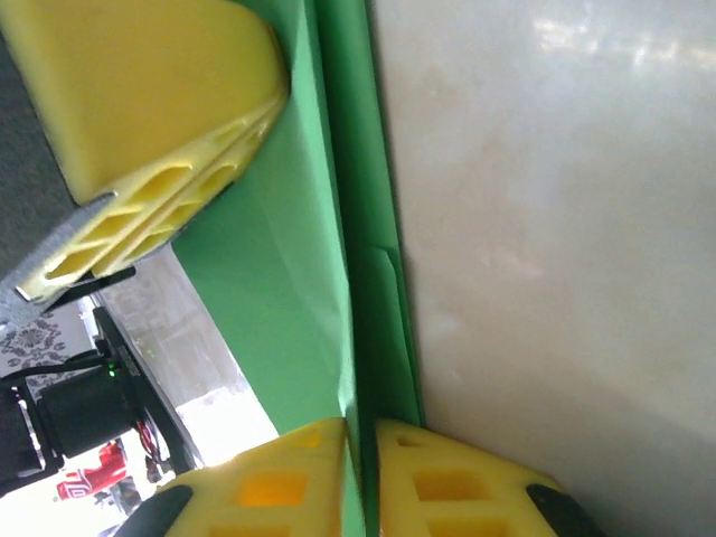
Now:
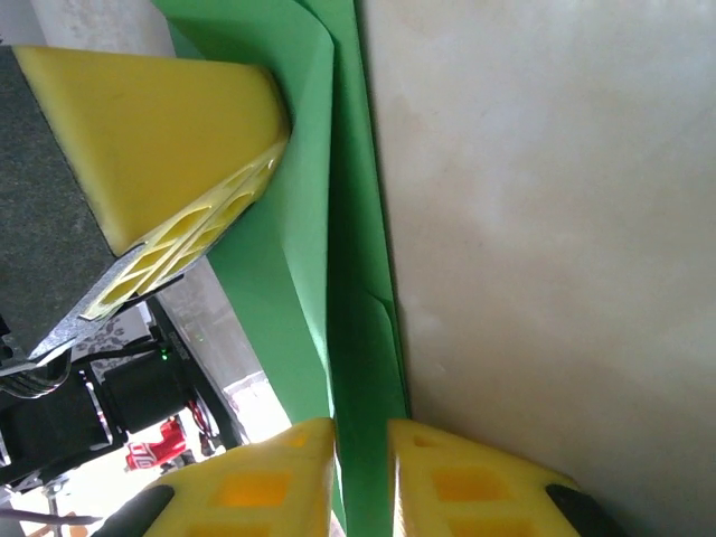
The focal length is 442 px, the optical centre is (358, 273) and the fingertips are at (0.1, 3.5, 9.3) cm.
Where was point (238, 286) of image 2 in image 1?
[214, 283]
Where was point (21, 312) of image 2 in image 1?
out of view
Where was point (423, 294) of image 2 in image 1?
[440, 294]
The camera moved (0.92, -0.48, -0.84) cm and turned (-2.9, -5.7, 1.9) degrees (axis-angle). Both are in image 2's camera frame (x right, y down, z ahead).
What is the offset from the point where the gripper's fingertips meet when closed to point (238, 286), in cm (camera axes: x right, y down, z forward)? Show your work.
Same point in image 1: (214, 283)
Lens distortion: small
Corrected for the turn = (214, 283) rotated by (2.9, 5.7, -1.9) degrees = (261, 265)
Disparity in x = 261 - 238 = 23 px
Pixels from centre = 261 - 358 = -97 px
Depth = (focal length × move right - pixels from centre × move ahead) / disparity = (442 × 0.92 - (-97) × (-0.84)) / 23 = (406.64 - 81.48) / 23 = 325.16 / 23 = 14.1 cm
Right of the camera = (x - centre x) × depth / focal length = (238 - 358) × 14.1 / 442 = -3.8 cm
Down from the camera = (y - centre y) × depth / focal length = (286 - 273) × 14.1 / 442 = 0.4 cm
Offset = (right, down, depth) - fingertips = (-3.8, 0.4, 14.1) - (0.1, 3.5, 9.3) = (-3.9, -3.1, 4.8) cm
Between the fingers? no
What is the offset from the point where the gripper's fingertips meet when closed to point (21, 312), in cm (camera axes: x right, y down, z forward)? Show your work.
Same point in image 1: out of view, so can't triangulate
Depth ≈ 8.3 cm
Right of the camera = (x - centre x) × depth / focal length = (21 - 358) × 8.3 / 442 = -6.3 cm
Down from the camera = (y - centre y) × depth / focal length = (312 - 273) × 8.3 / 442 = 0.7 cm
Offset = (right, down, depth) - fingertips = (-6.3, 0.7, 8.3) - (0.1, 3.5, 9.3) = (-6.4, -2.8, -1.0) cm
Between the fingers? no
